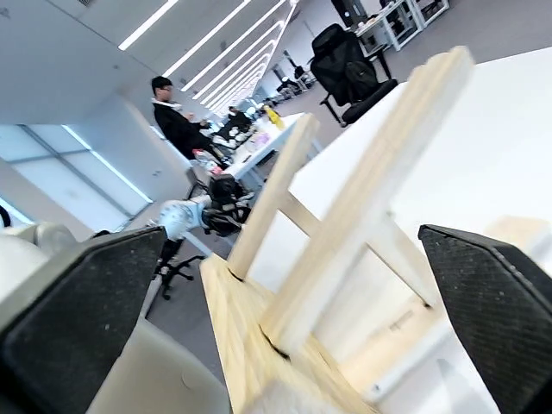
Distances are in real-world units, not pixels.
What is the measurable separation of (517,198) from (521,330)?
0.952 feet

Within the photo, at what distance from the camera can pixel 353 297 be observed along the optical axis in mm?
328

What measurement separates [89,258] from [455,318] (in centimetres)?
10.1

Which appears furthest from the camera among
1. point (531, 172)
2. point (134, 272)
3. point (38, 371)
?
point (531, 172)

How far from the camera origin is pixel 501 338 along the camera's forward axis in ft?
0.201

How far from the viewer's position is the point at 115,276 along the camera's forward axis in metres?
0.070

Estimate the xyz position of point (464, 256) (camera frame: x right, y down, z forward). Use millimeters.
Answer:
(50, 11, 74)

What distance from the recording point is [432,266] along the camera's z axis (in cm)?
9.1

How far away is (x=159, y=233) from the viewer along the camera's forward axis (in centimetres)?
9.3

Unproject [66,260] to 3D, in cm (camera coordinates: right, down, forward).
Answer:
(-5.1, 1.0, 6.0)

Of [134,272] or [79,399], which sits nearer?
[79,399]

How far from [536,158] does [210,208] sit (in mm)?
451

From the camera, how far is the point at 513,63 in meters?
0.457

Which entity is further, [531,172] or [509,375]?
[531,172]

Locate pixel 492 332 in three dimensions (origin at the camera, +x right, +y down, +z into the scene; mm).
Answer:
(50, 28, 64)

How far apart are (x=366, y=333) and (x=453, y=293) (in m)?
0.223

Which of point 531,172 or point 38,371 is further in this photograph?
point 531,172

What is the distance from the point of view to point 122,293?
73 millimetres

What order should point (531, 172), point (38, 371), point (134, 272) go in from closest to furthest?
point (38, 371)
point (134, 272)
point (531, 172)

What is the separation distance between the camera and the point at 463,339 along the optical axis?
0.251 ft

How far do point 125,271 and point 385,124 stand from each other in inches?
5.53

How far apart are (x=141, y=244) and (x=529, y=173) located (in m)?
0.372

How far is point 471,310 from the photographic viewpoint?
0.235 ft
